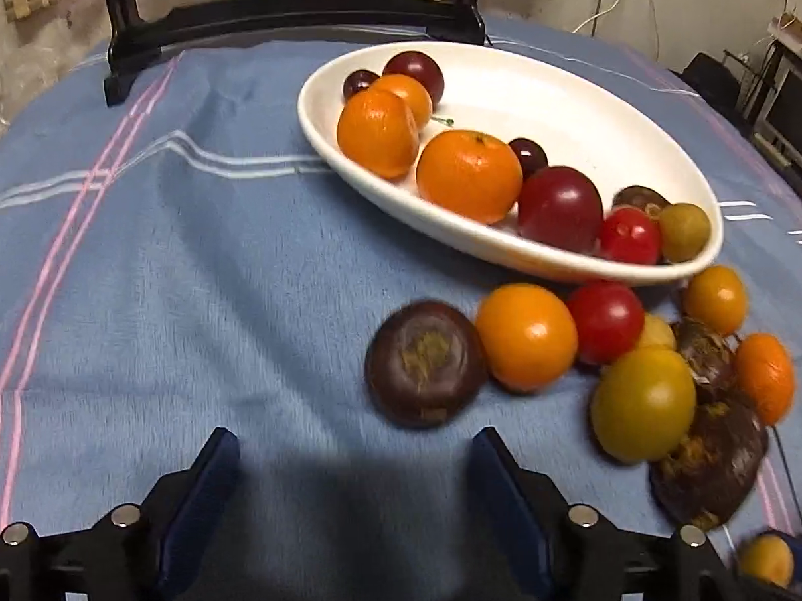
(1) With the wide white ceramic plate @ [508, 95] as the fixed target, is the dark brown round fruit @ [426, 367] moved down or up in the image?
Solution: up
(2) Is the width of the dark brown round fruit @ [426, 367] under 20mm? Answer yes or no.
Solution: no
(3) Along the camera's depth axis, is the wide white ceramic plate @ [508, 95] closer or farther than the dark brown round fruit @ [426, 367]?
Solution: farther
